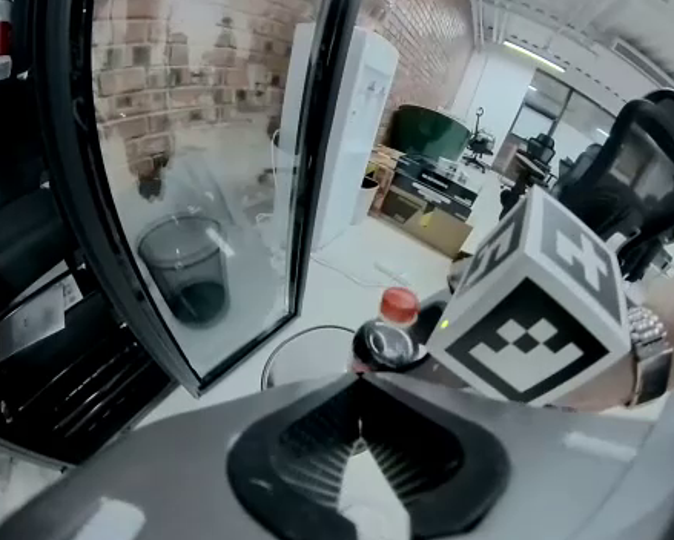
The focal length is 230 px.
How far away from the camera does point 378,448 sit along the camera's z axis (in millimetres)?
99

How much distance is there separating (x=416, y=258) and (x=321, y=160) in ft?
2.844

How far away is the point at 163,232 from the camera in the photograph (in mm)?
272

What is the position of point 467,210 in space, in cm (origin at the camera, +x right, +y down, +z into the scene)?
(65.8, -30.0, 105.1)

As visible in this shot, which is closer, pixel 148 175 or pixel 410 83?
pixel 148 175

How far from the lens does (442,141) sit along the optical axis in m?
1.617

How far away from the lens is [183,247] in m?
0.312

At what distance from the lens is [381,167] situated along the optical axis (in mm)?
1195

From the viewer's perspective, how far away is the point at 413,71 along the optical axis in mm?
1600

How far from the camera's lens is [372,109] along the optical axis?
74.1 cm

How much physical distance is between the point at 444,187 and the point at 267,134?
101.5 cm

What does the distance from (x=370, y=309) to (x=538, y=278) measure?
2.605 ft

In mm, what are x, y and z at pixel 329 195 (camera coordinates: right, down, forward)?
(-30, -274, 827)

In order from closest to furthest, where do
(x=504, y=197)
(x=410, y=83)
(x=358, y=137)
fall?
(x=358, y=137)
(x=504, y=197)
(x=410, y=83)

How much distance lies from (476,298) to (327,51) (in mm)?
408

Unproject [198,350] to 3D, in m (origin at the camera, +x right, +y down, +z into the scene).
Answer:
(-0.298, 0.173, 0.451)

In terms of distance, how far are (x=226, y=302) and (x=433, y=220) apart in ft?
3.616

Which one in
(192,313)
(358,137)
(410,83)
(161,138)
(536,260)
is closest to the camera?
(536,260)

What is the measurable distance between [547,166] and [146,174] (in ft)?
15.809

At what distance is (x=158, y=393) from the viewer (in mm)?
448

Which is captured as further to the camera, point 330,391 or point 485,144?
point 485,144

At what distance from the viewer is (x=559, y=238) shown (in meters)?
0.069

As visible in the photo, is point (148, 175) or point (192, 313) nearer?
point (148, 175)
